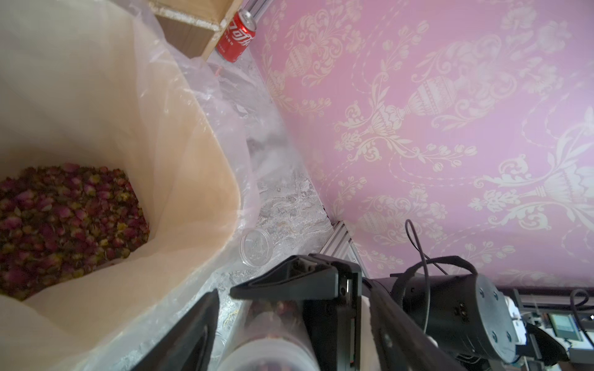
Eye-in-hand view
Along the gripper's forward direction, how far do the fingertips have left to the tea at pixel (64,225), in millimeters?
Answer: 148
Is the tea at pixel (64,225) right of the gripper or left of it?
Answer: left
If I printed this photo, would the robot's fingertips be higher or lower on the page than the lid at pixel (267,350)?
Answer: higher
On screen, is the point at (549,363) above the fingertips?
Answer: no
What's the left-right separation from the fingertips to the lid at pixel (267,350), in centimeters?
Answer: 1.2 to the left
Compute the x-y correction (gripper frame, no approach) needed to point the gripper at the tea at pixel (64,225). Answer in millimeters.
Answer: 289 to the left and 75 down
